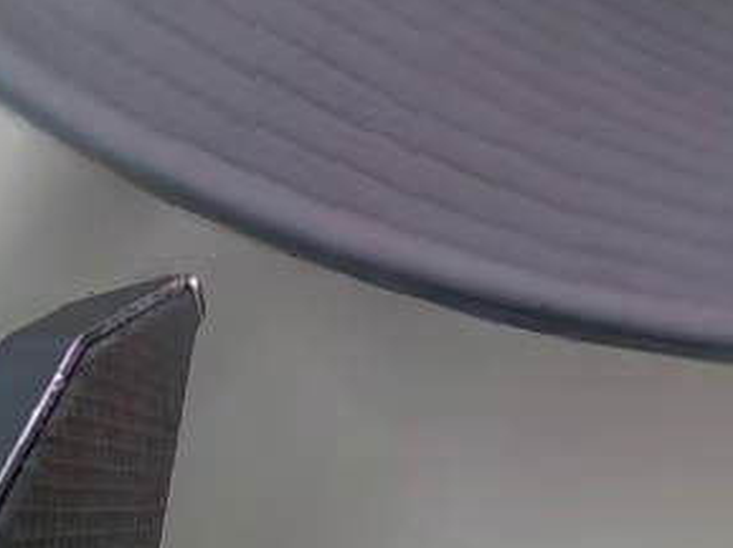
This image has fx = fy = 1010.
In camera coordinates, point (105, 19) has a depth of 6.4in.
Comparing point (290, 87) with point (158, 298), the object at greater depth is point (290, 87).
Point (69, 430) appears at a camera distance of 2.8in.
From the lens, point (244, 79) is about 6.1in away.
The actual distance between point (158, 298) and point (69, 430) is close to 0.9in.
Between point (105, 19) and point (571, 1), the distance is 3.3in.
